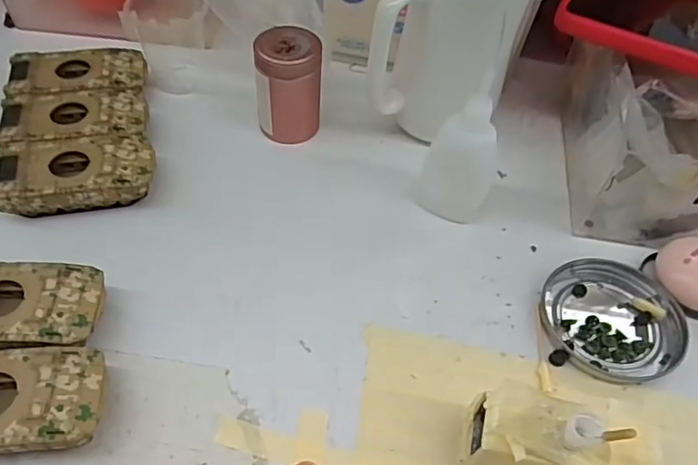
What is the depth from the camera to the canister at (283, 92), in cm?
38.0
